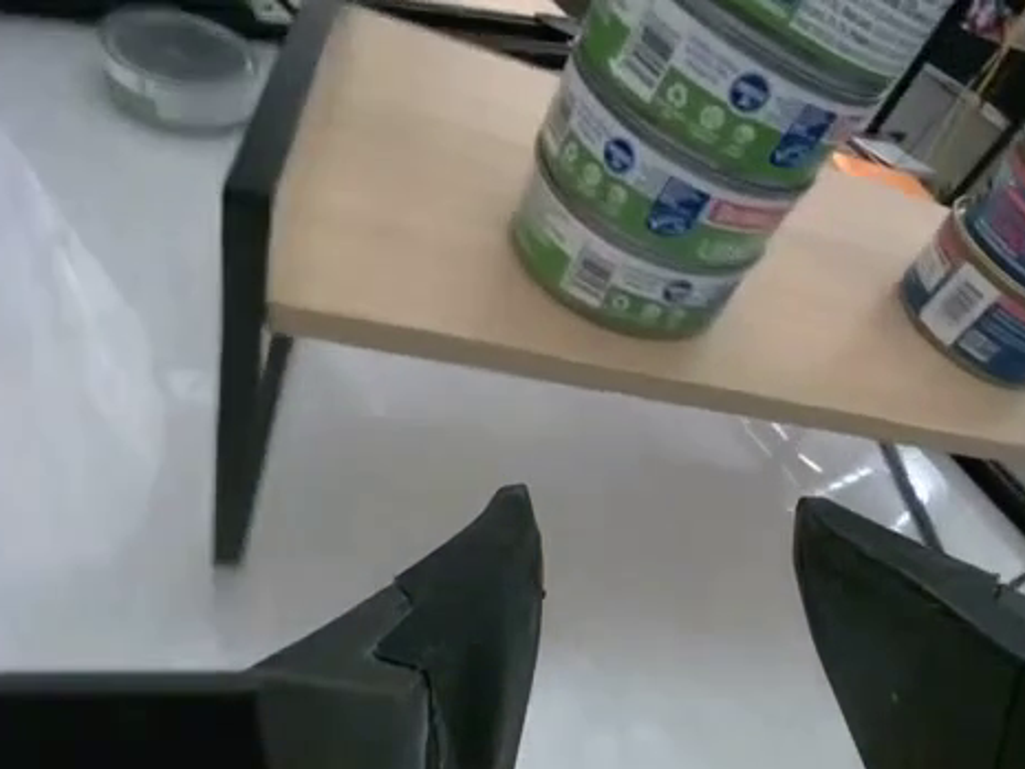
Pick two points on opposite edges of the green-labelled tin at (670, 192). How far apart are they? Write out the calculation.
Actual span ≈ 7.6 cm
Endpoints: (546, 123), (763, 245)
Apparent span = √((763 - 546)² + (245 - 123)²) = 249 px
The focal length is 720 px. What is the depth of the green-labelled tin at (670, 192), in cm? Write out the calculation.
Distance from the camera = focal length × actual span / apparent span = 720 × 7.6 / 249 = 22.0 cm
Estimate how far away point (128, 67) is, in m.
0.412
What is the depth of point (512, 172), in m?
0.277
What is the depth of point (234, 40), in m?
0.479
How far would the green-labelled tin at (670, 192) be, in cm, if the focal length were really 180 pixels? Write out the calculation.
Distance from the camera = focal length × actual span / apparent span = 180 × 7.6 / 249 = 5.5 cm
